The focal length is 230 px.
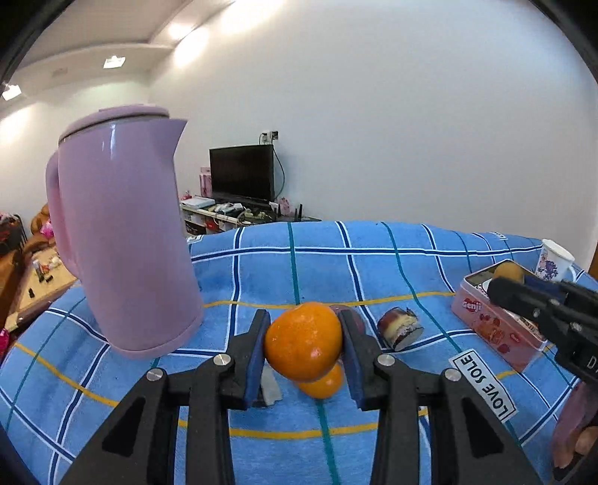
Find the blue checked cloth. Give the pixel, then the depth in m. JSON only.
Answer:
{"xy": [373, 261], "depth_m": 0.317}

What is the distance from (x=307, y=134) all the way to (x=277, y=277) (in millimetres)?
1495

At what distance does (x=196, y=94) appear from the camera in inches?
77.77

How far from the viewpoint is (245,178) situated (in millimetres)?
1786

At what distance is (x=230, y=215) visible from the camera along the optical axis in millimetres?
1727

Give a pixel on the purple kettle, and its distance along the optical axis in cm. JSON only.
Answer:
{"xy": [123, 231], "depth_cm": 14.1}

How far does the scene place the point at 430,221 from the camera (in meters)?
1.212

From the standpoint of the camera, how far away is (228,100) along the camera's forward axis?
5.766 ft

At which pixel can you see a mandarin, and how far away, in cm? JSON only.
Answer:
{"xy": [304, 341], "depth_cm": 8.9}

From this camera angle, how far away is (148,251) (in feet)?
0.537

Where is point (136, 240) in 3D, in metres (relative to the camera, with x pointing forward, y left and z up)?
(0.151, 0.133, 0.013)

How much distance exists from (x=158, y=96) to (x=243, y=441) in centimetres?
427.7

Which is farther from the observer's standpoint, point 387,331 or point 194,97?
point 194,97

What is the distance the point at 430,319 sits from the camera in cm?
24.1

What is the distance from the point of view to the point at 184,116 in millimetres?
2228

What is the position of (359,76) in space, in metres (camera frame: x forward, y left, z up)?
(1.096, -0.372, 1.153)

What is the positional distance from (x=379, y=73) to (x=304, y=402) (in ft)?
5.222

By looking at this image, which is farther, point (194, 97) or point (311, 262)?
point (194, 97)

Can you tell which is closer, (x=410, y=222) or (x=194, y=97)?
(x=410, y=222)

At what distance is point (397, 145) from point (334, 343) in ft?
4.587
